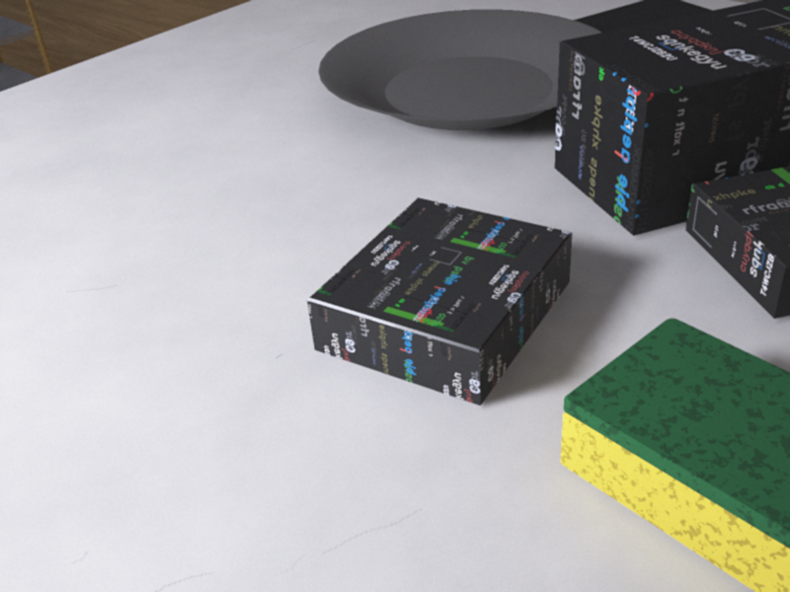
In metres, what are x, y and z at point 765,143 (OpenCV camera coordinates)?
(0.176, -0.072, 0.416)

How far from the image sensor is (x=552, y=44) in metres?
0.60

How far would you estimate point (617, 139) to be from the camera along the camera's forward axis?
0.41 m

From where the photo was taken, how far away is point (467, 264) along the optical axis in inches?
14.21

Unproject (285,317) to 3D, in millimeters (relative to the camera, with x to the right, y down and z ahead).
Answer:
(-48, 9, 387)

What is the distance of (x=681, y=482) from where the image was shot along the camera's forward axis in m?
0.26

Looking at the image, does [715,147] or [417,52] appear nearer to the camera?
[715,147]

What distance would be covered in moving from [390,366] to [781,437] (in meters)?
0.14

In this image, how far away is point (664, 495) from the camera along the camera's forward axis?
26.8 cm

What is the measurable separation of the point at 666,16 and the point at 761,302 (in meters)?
0.38

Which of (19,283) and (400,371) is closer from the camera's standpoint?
(400,371)

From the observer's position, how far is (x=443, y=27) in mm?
630

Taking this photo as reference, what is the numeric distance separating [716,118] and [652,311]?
97 mm

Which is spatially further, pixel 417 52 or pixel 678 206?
pixel 417 52

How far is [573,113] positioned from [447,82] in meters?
0.15

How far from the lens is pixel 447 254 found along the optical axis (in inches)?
14.51

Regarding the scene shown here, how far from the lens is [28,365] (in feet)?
1.22
